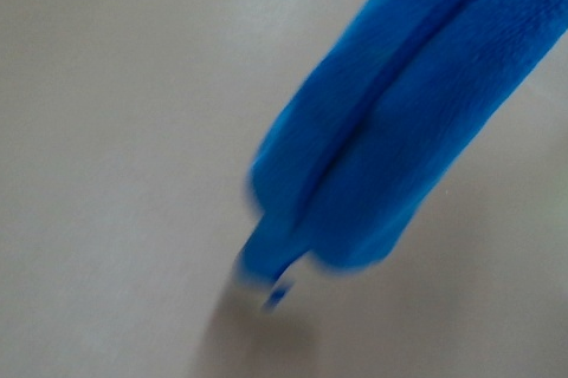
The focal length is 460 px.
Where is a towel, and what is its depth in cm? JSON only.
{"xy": [424, 121], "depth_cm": 19.5}
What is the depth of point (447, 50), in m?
0.185
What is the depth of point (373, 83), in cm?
19.9
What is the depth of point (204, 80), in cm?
49.4
